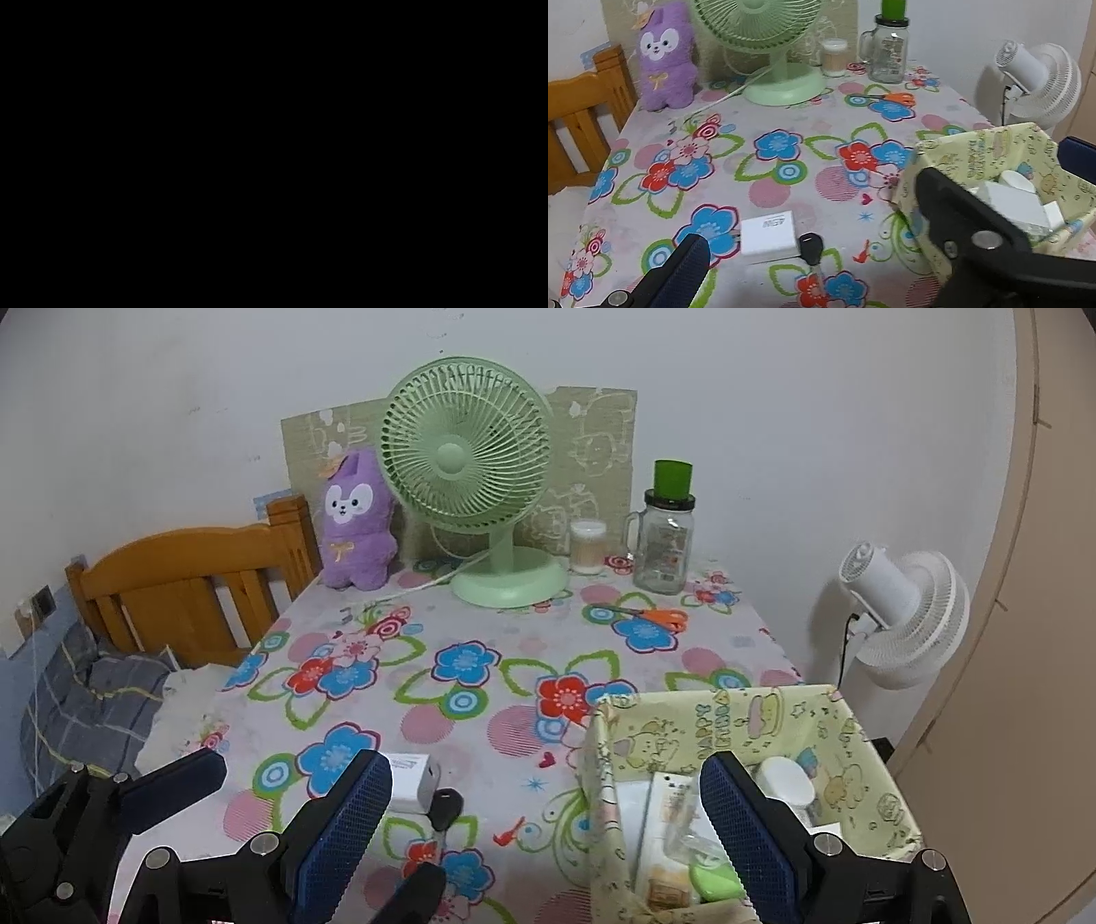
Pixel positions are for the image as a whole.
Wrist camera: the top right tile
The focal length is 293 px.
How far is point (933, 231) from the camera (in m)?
0.08
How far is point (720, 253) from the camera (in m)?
0.29
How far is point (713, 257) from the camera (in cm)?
28.3
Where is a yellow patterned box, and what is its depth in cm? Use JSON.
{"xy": [968, 150], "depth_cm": 29.7}
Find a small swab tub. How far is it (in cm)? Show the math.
Location: (834, 57)
Edge pixels: (834, 38), (834, 77)
Size in pixels = 77 - 38 = 39 px
Real size ≈ 8.4 cm
Distance = focal length * real size / size in pixels = 293 * 8.4 / 39 = 63.1 cm
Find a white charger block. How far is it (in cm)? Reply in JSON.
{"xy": [769, 235], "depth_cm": 27.6}
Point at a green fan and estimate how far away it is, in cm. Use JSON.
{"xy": [760, 12], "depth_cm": 38.3}
